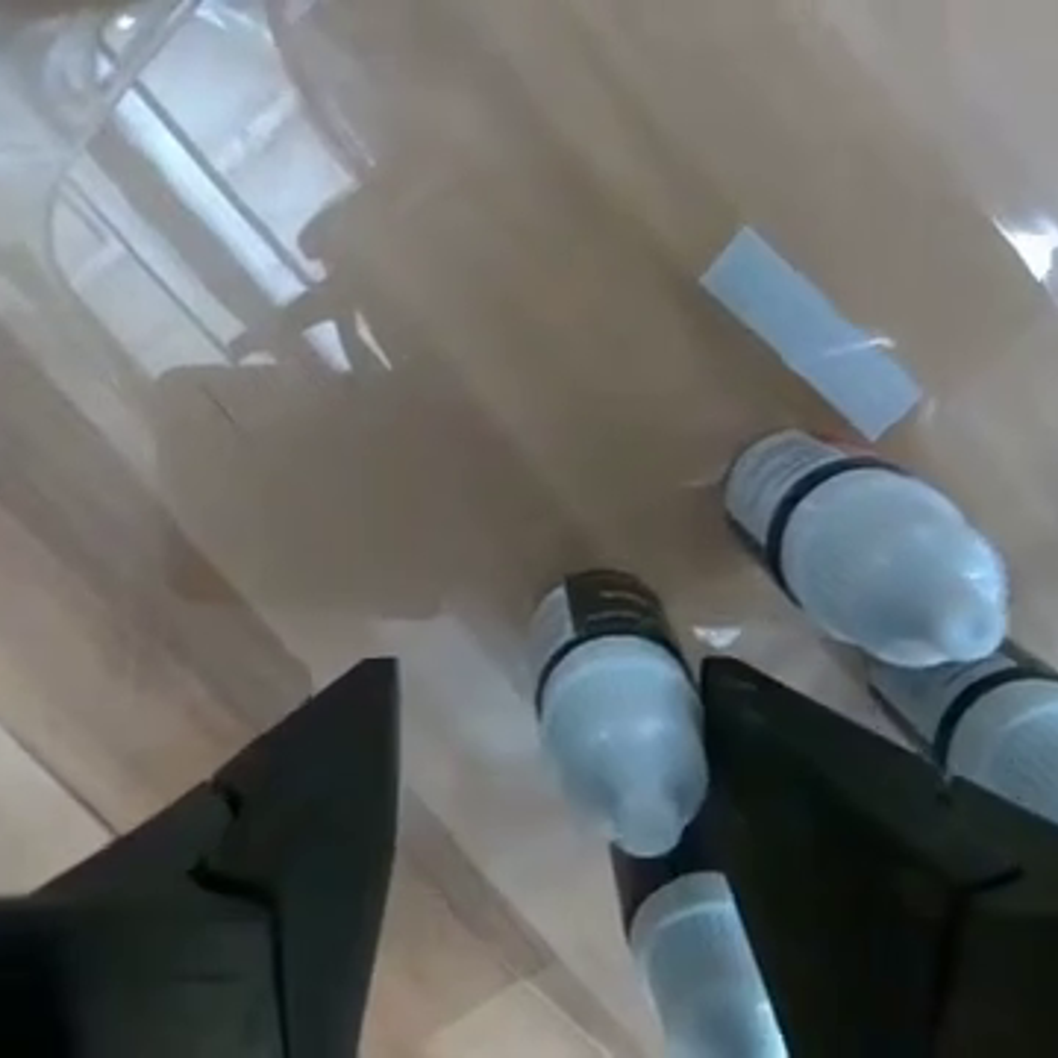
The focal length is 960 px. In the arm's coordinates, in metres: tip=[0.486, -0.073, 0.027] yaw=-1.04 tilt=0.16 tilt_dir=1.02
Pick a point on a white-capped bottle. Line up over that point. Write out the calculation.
White-capped bottle: pixel (621, 730)
Going straight down, the gripper lands at: (559, 693)
Error right in the image: about 0.005 m
Error up in the image: about 0.001 m
Image right, in the arm's axes = (cos(yaw), sin(yaw)) = (cos(-1.04), sin(-1.04)) = (0.506, -0.862)
Image up, in the arm's axes = (-sin(yaw), cos(yaw)) = (0.862, 0.506)
Move = error right * image right + error up * image up = 0.005 * (0.506, -0.862) + 0.001 * (0.862, 0.506) = (0.003, -0.004) m
New position = tip + move = (0.486, -0.073) + (0.003, -0.004) = (0.489, -0.077) m
Distance to move = sqrt(0.003^2 + (-0.004)^2) = 0.005 m
Lined up before the move (within 0.02 m)? 0.005 < 0.02, so yes
